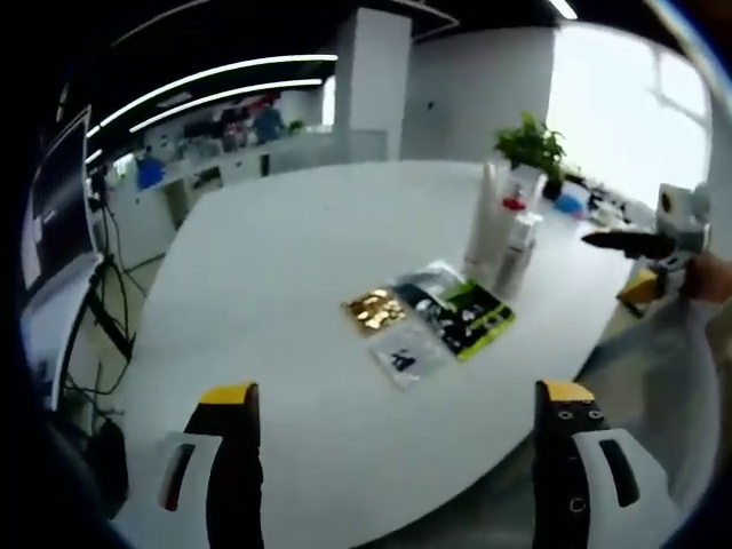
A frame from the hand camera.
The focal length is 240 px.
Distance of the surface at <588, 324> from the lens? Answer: From the lens, the surface at <588, 324> is about 29.3 cm away.
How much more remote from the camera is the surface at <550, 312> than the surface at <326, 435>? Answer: The surface at <550, 312> is farther from the camera than the surface at <326, 435> by 13.4 cm.
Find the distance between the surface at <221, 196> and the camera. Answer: Relative to the camera, the surface at <221, 196> sits at a depth of 73.0 cm.
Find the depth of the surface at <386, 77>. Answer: The surface at <386, 77> sits 199.1 cm from the camera.
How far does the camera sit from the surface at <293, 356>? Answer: Along the camera's viewing axis, the surface at <293, 356> is 24.5 cm out.
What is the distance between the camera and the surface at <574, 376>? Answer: In this image, the depth of the surface at <574, 376> is roughly 22.1 cm.
